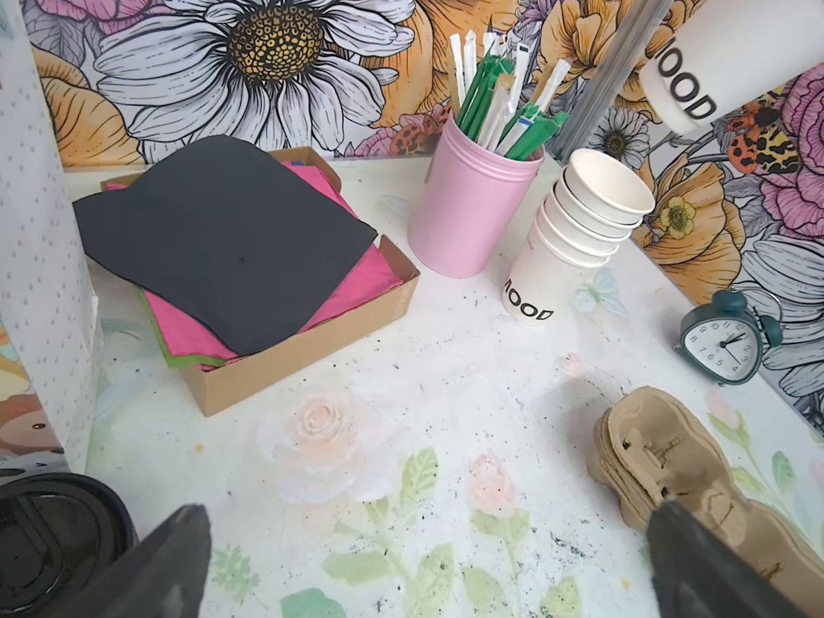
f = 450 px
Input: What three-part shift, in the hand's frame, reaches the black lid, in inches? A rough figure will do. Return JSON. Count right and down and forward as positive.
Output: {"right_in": -8, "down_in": 5, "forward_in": 3}
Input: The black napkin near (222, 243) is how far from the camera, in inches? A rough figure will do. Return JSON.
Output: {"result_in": 15}
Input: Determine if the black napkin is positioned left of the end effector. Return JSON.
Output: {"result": true}
